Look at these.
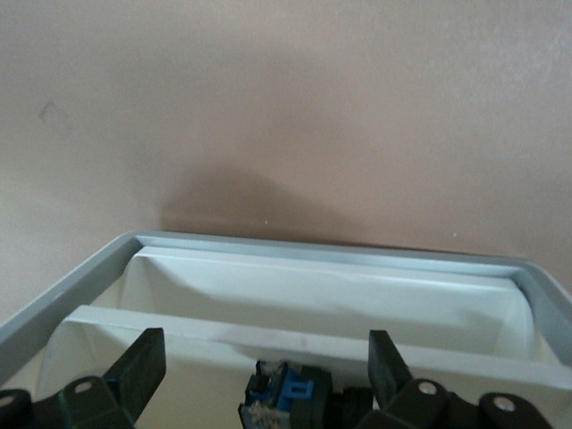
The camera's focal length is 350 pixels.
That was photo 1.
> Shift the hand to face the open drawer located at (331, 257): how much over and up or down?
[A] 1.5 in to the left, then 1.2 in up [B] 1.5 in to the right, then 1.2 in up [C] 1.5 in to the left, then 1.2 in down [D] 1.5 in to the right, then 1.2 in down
[B]
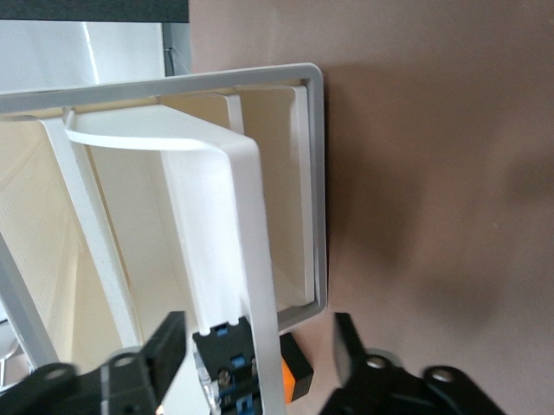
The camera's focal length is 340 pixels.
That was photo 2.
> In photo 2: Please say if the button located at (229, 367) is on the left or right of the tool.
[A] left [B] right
[A]
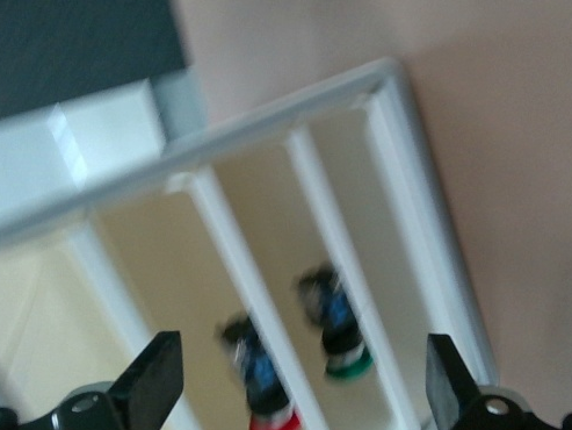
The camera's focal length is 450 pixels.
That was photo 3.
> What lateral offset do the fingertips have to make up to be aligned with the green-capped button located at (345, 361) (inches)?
0.8 in to the right
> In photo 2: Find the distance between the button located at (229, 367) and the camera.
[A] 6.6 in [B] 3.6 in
[A]
